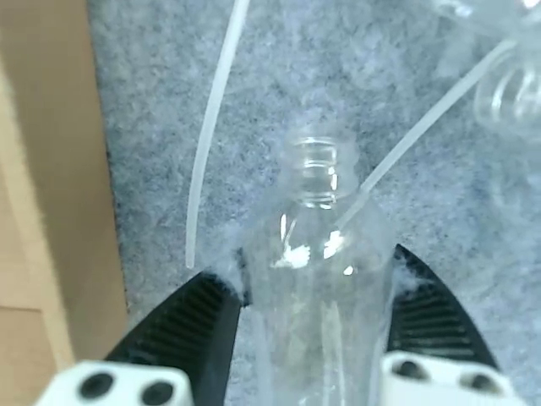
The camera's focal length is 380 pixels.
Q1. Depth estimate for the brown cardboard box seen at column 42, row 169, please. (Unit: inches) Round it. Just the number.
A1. 3

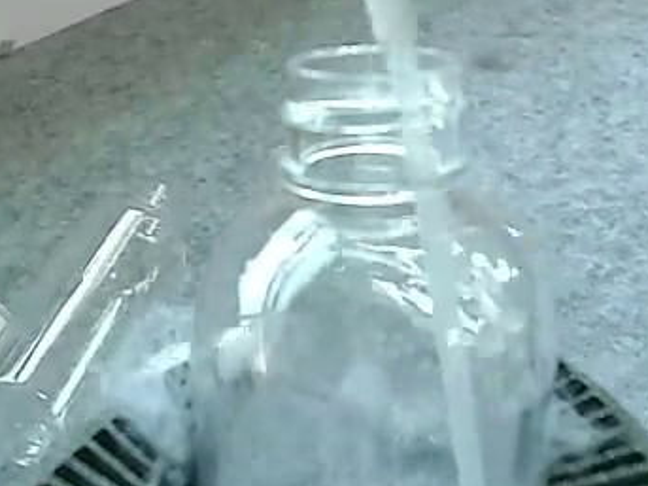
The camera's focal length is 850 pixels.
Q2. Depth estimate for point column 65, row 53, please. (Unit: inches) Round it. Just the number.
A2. 18

